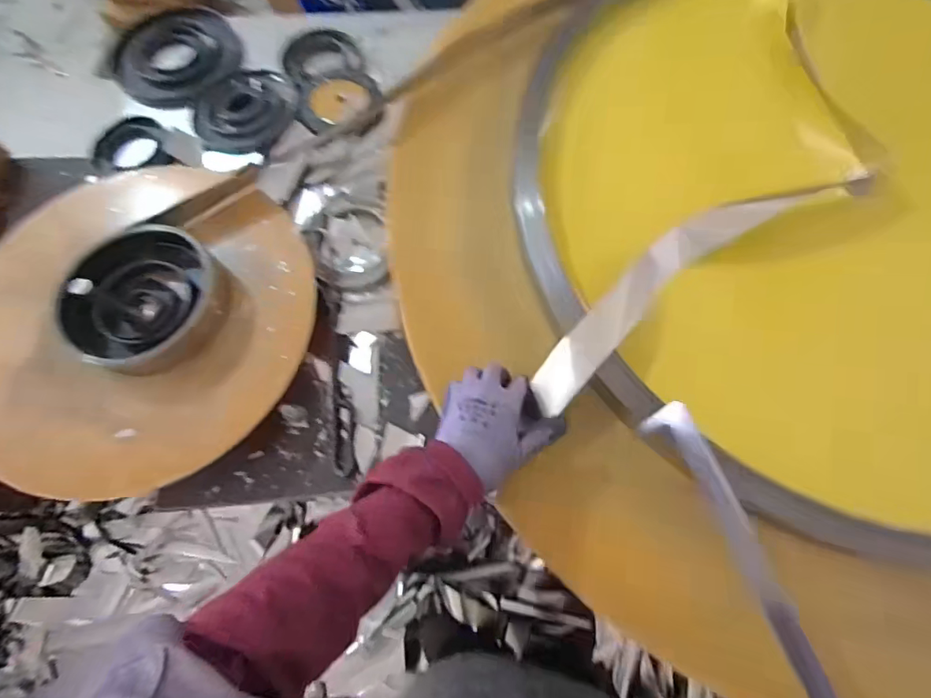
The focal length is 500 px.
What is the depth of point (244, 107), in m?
0.72
